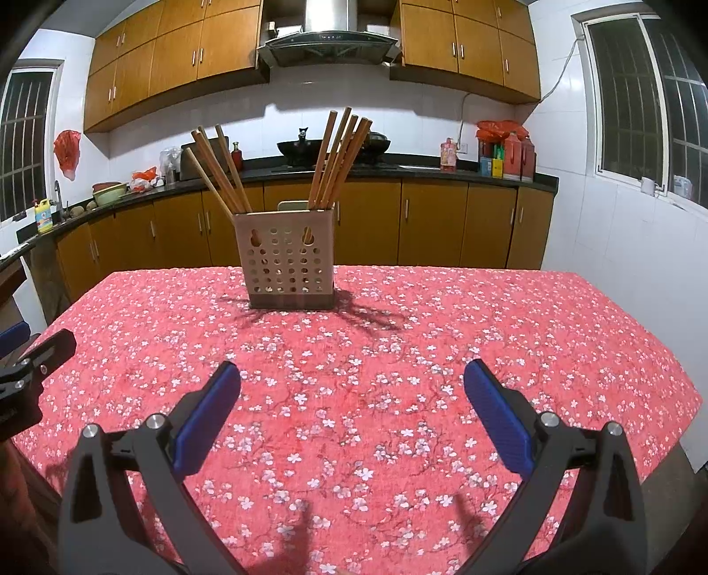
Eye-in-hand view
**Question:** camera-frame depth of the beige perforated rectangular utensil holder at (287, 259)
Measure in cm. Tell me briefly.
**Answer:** The depth is 35.4 centimeters.

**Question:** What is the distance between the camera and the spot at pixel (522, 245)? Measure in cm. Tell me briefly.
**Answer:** Approximately 162.3 centimeters.

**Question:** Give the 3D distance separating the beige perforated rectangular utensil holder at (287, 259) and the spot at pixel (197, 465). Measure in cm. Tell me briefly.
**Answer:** 30.9 centimeters or so.

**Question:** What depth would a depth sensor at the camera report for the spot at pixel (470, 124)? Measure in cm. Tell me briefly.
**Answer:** The depth is 173.2 centimeters.

